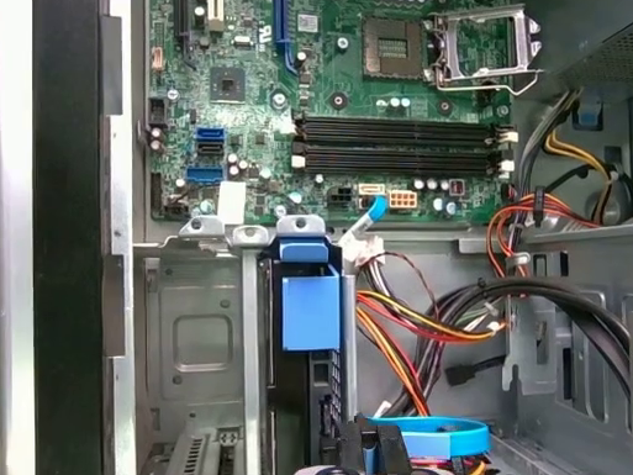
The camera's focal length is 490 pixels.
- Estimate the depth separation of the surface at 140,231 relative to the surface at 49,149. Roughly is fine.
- 14 cm
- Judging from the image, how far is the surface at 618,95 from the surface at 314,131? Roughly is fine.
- 23 cm
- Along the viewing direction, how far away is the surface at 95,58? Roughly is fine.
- 16 cm
